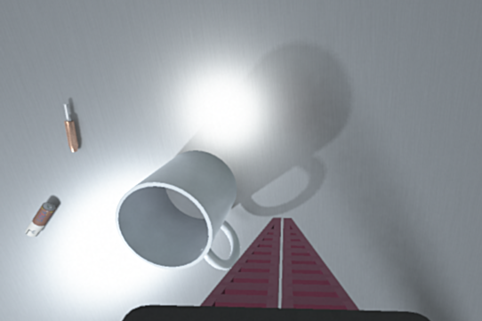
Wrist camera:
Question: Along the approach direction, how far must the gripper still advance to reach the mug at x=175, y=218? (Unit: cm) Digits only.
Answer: 17.0

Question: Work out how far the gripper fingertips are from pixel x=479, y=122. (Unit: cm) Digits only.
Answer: 25.9

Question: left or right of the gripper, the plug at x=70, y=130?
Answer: left

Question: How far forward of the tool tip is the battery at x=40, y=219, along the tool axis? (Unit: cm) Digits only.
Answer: 18.9

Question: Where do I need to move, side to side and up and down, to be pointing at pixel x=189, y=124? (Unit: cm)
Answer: 9.9 left; 1.5 up

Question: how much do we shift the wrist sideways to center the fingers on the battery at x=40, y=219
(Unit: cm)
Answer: 29.1 left

